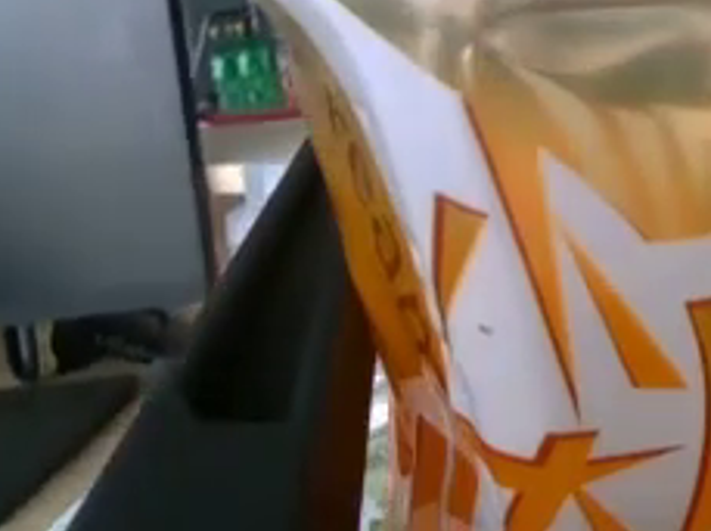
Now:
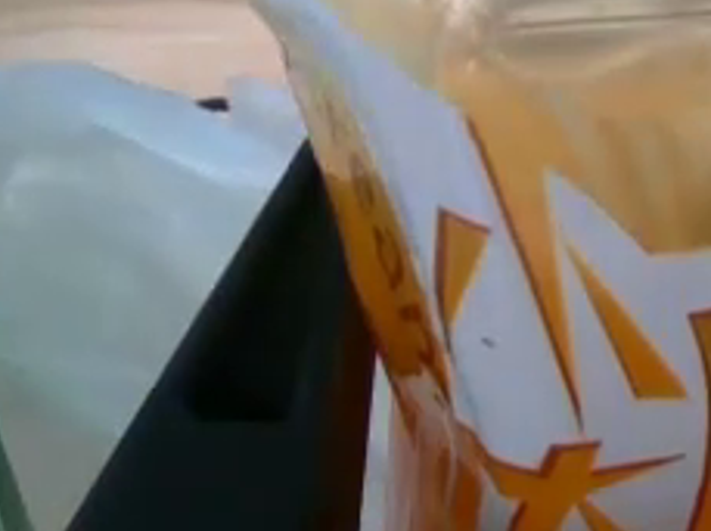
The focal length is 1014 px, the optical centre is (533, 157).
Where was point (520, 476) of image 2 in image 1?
moved
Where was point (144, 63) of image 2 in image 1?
hidden
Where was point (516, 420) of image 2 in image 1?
moved
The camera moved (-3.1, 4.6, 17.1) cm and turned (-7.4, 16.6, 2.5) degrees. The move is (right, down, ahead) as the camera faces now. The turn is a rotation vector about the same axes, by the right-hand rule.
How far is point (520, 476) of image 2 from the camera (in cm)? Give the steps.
Match in image 1: it moved, so can't triangulate
Estimated depth ≈ 8.6 cm
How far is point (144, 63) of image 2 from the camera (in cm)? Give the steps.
Match in image 1: hidden, so can't triangulate
Estimated depth ≈ 48.3 cm
